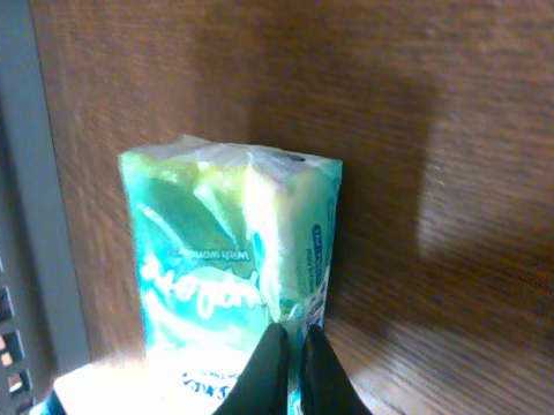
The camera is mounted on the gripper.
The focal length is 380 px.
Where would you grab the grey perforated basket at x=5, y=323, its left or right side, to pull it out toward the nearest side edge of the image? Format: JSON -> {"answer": "left"}
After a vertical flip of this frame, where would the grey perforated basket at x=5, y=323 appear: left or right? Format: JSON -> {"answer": "left"}
